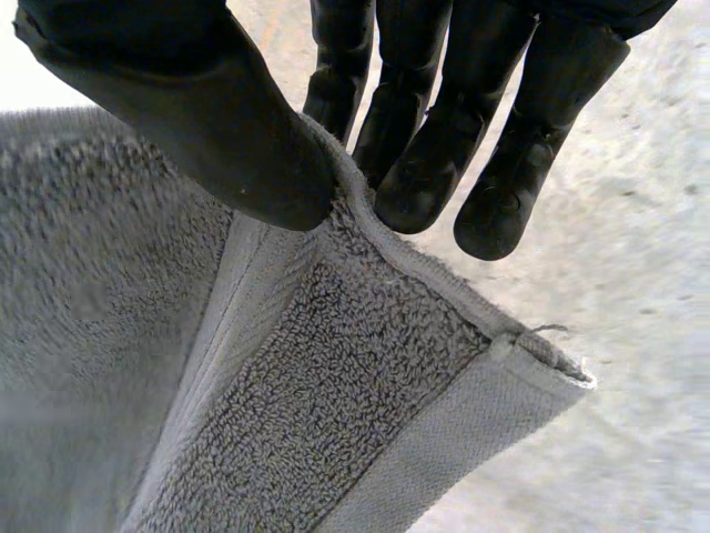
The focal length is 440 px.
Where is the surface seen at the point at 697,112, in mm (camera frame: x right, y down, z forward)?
(414, -180, 518)

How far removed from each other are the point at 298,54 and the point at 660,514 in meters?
0.840

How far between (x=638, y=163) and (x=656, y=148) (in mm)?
26

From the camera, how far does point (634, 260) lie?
531 mm

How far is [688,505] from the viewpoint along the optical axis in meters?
0.489

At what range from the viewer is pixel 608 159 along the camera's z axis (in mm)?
553

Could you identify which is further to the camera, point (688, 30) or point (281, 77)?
point (281, 77)

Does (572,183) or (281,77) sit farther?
(281,77)

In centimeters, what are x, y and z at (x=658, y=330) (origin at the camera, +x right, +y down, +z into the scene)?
(36.5, 8.0, 51.4)

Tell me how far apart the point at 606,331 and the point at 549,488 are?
210mm

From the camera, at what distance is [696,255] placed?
0.505 m

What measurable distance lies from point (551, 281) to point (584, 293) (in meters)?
0.040

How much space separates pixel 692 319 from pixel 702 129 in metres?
0.225

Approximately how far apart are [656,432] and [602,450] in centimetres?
6.2

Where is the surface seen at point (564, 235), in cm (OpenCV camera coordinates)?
(27.7, -3.5, 56.6)

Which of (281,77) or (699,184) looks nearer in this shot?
(699,184)

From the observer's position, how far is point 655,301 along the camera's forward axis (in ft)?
1.698

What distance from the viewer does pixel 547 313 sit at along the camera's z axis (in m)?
0.566

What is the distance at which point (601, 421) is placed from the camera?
0.530 m

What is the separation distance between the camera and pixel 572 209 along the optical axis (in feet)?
1.852

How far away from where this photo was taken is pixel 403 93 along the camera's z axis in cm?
13.6
